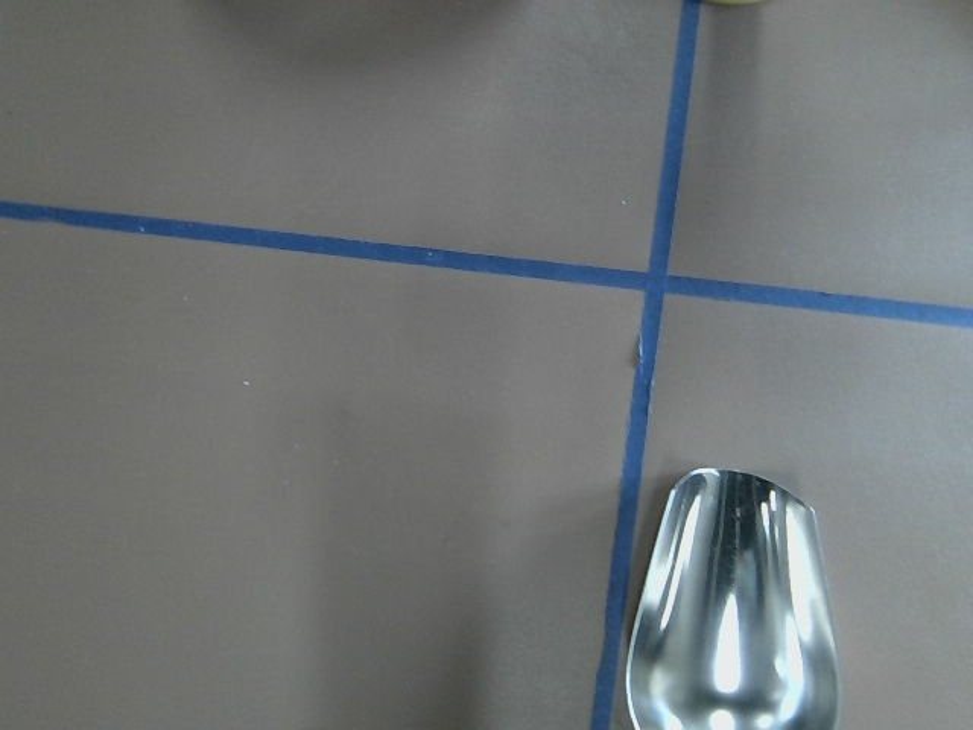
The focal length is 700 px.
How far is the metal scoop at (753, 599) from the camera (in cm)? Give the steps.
Physical span ≈ 9.2 cm
Edges: (640, 599), (826, 599)
Span in pixels = 826 − 640 = 186 px
Distance = focal length × physical span / span in pixels = 700 × 9.2 / 186 = 34.6 cm
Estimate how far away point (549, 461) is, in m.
0.377
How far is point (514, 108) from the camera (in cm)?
38.9
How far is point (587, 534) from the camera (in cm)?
37.3
